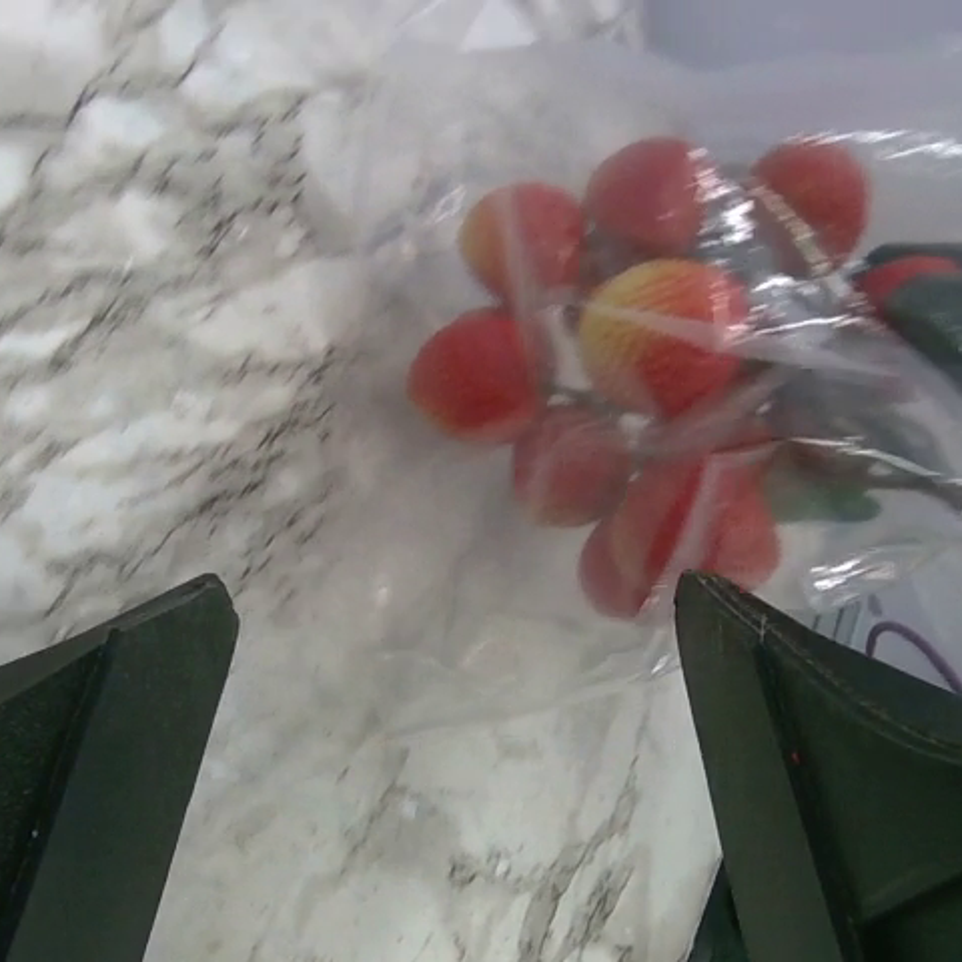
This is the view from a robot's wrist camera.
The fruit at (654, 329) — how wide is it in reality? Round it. About 3 centimeters
